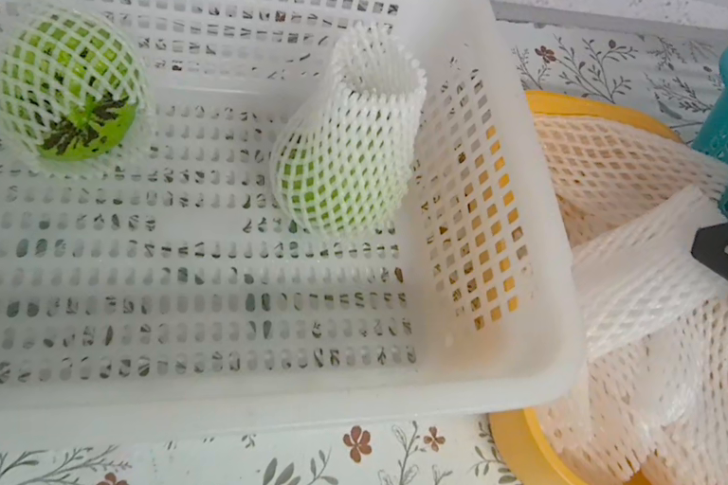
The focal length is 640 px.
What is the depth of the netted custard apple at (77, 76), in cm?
32.6
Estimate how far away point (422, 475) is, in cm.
34.9
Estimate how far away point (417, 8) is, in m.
0.413
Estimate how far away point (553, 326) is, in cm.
30.1
